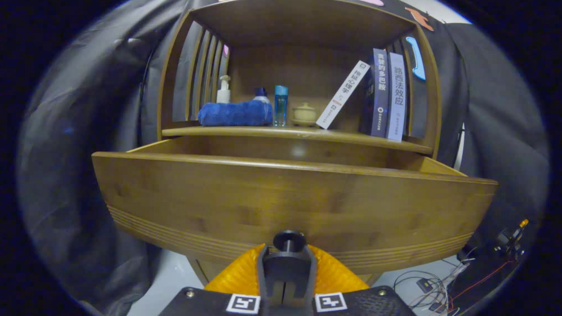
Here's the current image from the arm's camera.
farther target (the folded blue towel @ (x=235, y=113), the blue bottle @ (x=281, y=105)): the blue bottle
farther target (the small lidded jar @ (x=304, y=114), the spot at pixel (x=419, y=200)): the small lidded jar @ (x=304, y=114)
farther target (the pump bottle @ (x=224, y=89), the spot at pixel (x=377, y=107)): the pump bottle @ (x=224, y=89)
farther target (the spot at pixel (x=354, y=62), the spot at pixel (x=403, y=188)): the spot at pixel (x=354, y=62)
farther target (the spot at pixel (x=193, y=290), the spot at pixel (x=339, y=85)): the spot at pixel (x=339, y=85)
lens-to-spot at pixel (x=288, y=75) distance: 23.2 inches
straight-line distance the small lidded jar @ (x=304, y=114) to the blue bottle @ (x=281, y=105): 3.1 inches
